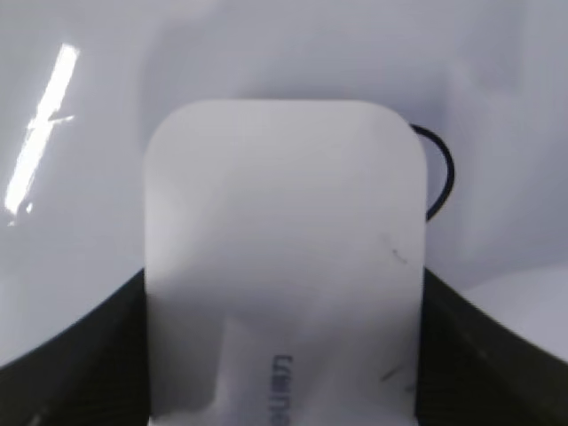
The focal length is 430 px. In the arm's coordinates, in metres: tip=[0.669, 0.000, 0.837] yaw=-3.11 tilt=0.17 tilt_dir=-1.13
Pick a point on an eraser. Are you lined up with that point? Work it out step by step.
Eraser: at (284, 231)
Going straight down, the gripper lands at: (281, 288)
Error right in the image ≈ 0.001 m
Error up in the image ≈ 0.024 m
Image right, in the arm's axes = (cos(yaw), sin(yaw)) = (cos(-3.11), sin(-3.11)) = (-1.000, -0.032)
Image up, in the arm's axes = (-sin(yaw), cos(yaw)) = (0.032, -1.000)
Move = error right · image right + error up · image up = 0.001 · (-1.000, -0.032) + 0.024 · (0.032, -1.000) = (0.000, -0.024) m
Goal = tip + move = (0.669, 0.000) + (0.000, -0.024) = (0.669, -0.024) m
Distance to move = √(0.000² + (-0.024)²) = 0.024 m
Lined up (within 0.02 m)? 0.024 ≥ 0.02, so no
